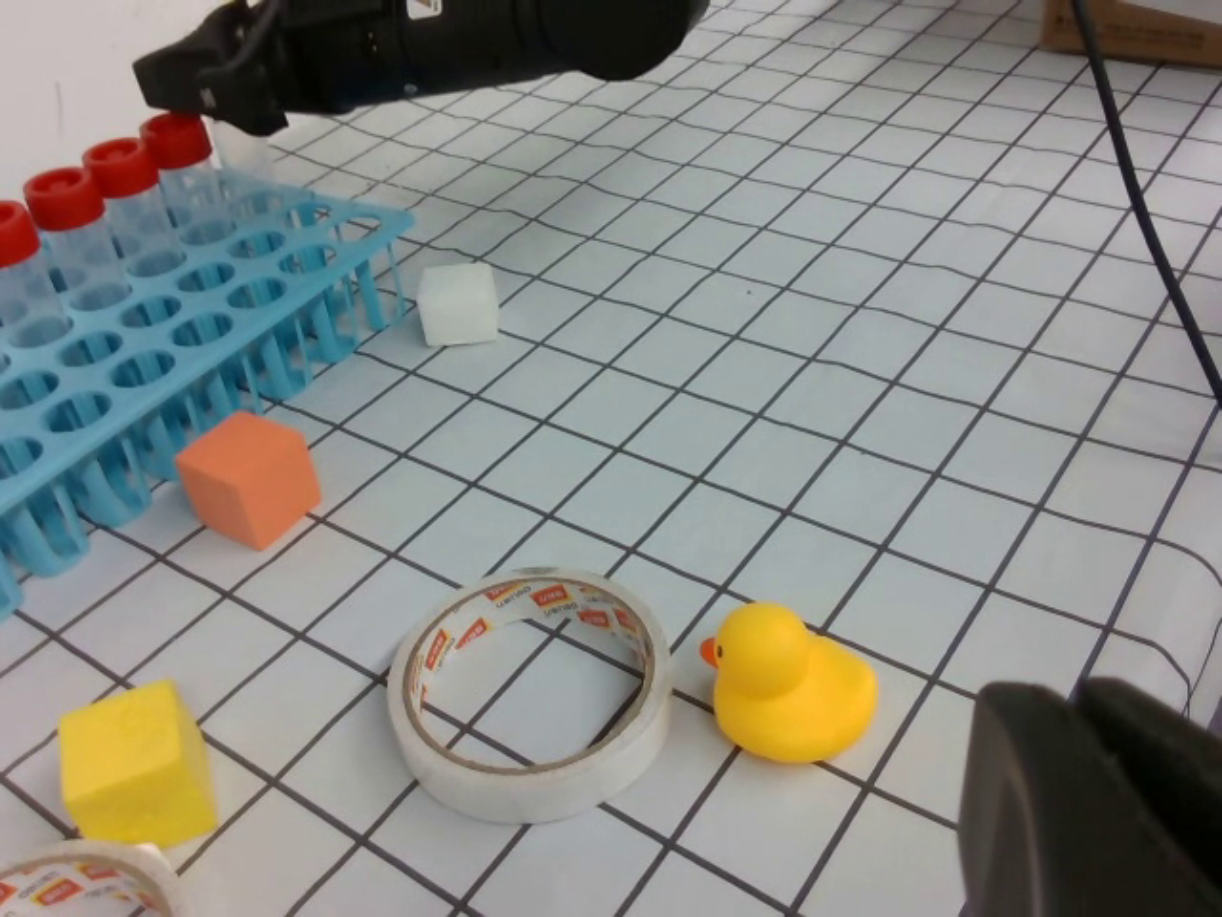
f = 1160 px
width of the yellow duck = 5.4 cm
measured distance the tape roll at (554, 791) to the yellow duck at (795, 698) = 7.9 cm
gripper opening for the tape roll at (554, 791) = 9.0 cm
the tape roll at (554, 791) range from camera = 34.8 cm
